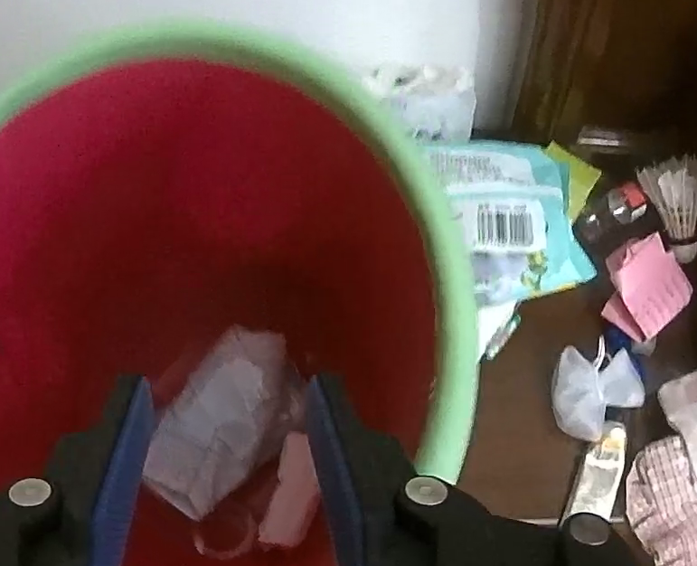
**Question:** Compute the depth of the surface at x=598, y=484 in camera coordinates.
1) 35.3 cm 2) 51.6 cm
**Answer:** 1)

**Question:** Compute the depth of the surface at x=11, y=166 in camera coordinates.
1) 39.4 cm 2) 21.4 cm
**Answer:** 2)

**Question:** Compute the depth of the surface at x=502, y=316 in camera coordinates.
1) 65.4 cm 2) 22.3 cm 3) 38.2 cm 4) 13.0 cm
**Answer:** 3)

**Question:** Compute the depth of the surface at x=415, y=3 in camera coordinates.
1) 36.7 cm 2) 53.5 cm
**Answer:** 1)

**Question:** Compute the depth of the surface at x=498, y=16 in camera coordinates.
1) 17.3 cm 2) 37.4 cm
**Answer:** 2)

**Question:** Compute the depth of the surface at x=619, y=47 in camera coordinates.
1) 8.1 cm 2) 16.8 cm 3) 71.5 cm 4) 34.6 cm
**Answer:** 4)

**Question:** Depth estimate for the surface at x=3, y=173, please.
1) 21.3 cm 2) 51.5 cm 3) 13.7 cm 4) 33.1 cm
**Answer:** 1)

